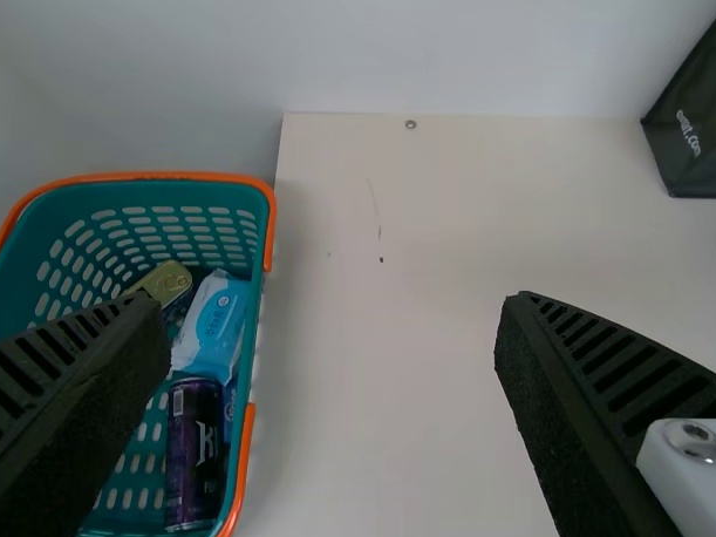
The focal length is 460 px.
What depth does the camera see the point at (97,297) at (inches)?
22.4 inches
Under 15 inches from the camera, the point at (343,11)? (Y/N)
N
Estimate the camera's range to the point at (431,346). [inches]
18.1 inches
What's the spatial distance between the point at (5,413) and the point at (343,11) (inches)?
20.3 inches
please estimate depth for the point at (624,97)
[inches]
22.9 inches
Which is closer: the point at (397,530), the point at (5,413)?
the point at (5,413)
